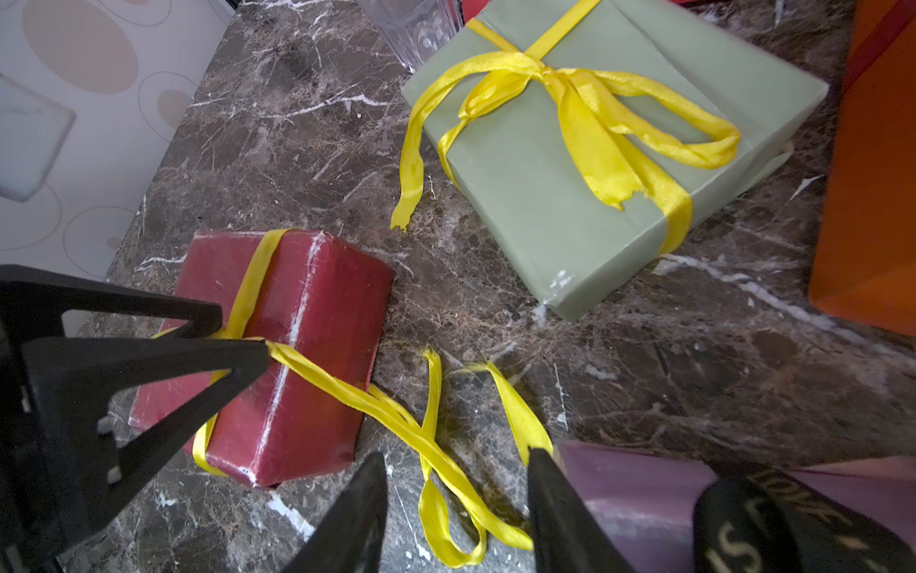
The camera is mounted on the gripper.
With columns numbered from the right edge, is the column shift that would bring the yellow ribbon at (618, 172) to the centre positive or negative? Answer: Positive
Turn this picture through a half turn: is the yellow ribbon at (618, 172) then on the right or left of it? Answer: Left
